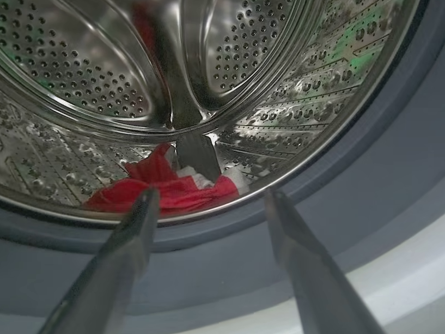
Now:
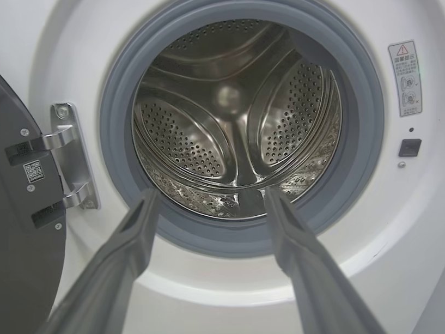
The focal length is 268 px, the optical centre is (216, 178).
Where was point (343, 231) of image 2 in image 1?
[402, 246]
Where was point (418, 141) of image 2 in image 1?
out of view
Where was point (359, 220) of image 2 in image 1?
[438, 225]
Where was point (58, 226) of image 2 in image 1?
out of view
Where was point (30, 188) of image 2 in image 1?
out of view
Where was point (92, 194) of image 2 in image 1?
out of view
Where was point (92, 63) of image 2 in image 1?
out of view
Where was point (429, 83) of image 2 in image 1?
out of view
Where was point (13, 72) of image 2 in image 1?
out of view
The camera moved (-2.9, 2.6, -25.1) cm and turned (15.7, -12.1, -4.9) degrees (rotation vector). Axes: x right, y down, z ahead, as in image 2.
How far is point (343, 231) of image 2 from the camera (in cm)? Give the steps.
Same point in image 1: (402, 246)
Lens distortion: too large to triangulate
Depth ~ 37.9 cm
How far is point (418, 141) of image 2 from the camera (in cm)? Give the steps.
Same point in image 1: out of view, so can't triangulate
Depth ~ 31.6 cm
